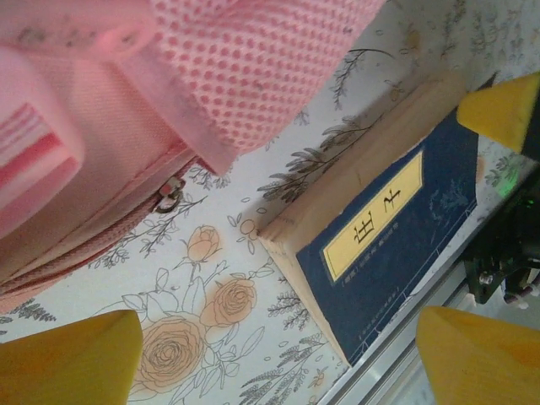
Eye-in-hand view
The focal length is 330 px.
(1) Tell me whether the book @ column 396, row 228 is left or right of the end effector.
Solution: right
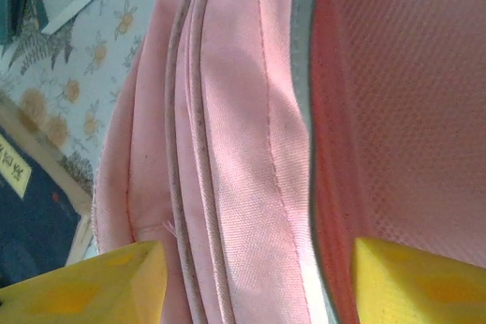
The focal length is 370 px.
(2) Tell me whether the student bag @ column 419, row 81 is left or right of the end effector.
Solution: right
